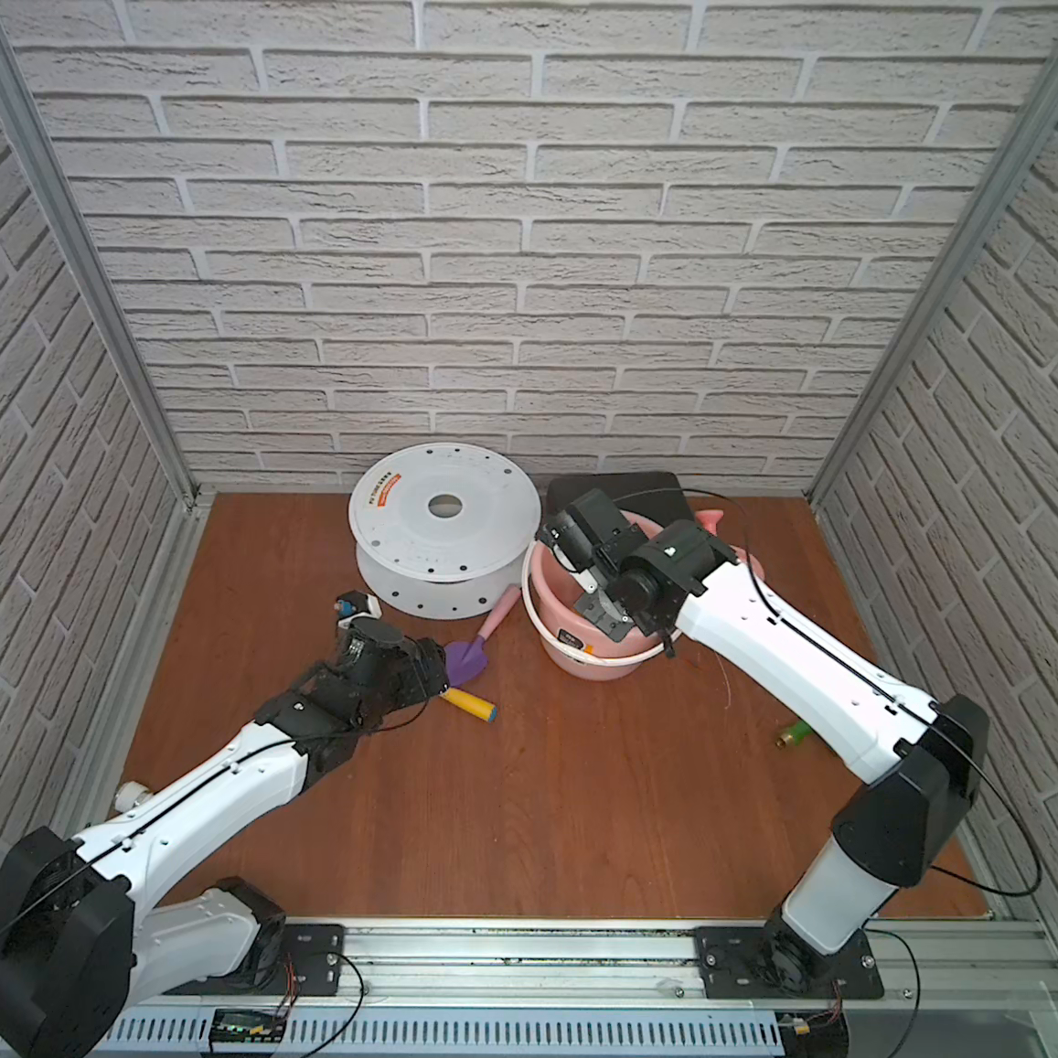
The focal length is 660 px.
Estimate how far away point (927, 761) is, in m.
0.44
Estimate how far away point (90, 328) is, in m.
0.96
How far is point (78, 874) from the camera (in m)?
0.42
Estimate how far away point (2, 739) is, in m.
0.78
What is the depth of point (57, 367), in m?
0.88
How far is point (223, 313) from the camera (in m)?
0.99
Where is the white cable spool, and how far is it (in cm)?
(439, 532), 104.6 cm
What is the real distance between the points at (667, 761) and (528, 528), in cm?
39.6
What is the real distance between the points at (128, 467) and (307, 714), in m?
0.68
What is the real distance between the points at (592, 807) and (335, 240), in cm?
84.0
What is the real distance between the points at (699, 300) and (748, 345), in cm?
12.5
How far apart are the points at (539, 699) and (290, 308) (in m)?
0.68
